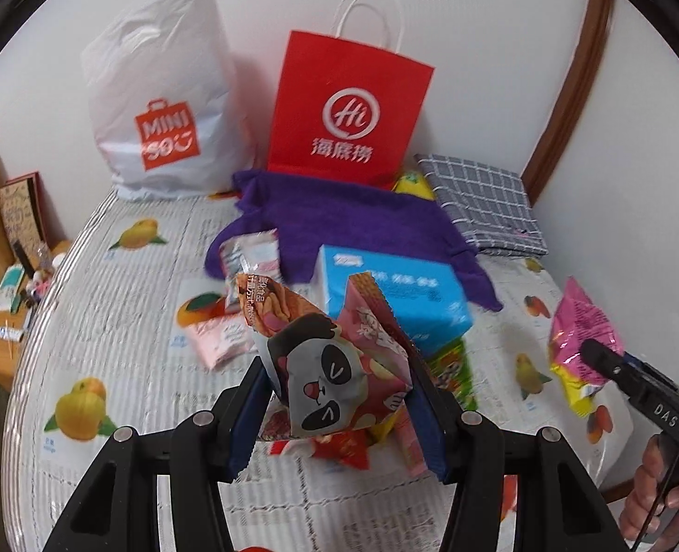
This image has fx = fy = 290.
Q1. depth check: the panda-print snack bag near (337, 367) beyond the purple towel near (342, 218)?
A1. no

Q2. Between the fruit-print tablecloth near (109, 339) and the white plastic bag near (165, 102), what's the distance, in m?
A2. They're about 0.295 m apart.

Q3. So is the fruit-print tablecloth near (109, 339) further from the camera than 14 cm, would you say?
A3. yes

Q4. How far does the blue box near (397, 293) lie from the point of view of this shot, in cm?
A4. Roughly 26.0 cm.

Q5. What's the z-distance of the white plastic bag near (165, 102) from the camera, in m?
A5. Looks like 0.270 m.

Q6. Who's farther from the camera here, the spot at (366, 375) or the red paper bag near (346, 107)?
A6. The red paper bag near (346, 107), by depth.

